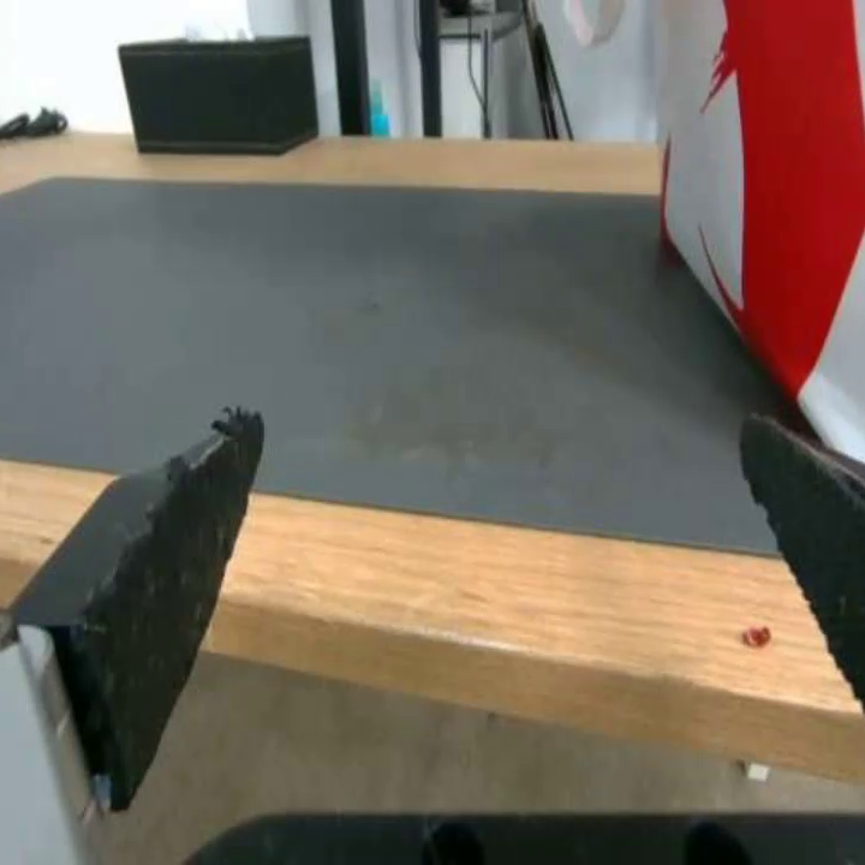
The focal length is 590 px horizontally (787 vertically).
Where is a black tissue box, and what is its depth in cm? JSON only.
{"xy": [220, 77], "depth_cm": 70.0}
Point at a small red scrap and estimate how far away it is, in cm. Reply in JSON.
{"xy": [757, 634], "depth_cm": 20.5}
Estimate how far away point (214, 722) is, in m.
1.107
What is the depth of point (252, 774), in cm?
103.3
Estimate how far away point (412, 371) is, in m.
0.335
